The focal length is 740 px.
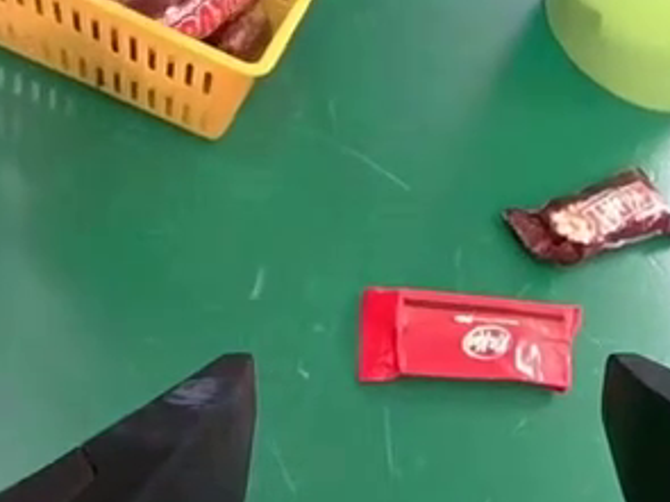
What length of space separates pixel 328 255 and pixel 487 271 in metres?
0.070

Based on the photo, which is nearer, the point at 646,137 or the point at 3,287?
the point at 3,287

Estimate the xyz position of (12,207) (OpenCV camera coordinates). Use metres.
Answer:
(-0.113, -0.015, 0.264)

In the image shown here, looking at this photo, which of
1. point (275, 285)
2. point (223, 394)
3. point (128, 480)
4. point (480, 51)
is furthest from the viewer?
point (480, 51)

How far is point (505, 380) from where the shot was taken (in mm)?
280

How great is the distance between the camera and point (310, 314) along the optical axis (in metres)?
0.273

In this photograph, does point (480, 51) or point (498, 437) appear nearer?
point (498, 437)

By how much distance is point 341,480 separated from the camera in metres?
0.243

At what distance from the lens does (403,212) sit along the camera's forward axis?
312 mm

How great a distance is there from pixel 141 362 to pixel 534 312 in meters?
0.149

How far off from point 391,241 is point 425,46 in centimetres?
12.7

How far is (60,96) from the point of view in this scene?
29.6 centimetres

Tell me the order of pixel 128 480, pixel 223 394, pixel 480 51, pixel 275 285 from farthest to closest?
1. pixel 480 51
2. pixel 275 285
3. pixel 223 394
4. pixel 128 480

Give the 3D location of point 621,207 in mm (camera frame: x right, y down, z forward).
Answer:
(132, -20, 327)

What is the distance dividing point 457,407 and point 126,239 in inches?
5.38

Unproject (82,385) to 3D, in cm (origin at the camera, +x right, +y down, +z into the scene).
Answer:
(-8.0, 4.3, 23.7)

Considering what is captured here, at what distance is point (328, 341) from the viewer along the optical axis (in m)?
0.269

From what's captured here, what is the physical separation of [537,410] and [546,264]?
0.071m

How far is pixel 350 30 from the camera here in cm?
36.5

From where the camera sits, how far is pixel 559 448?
10.72 inches

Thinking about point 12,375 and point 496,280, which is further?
point 496,280

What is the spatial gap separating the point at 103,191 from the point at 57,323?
0.184ft

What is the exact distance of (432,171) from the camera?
12.97 inches
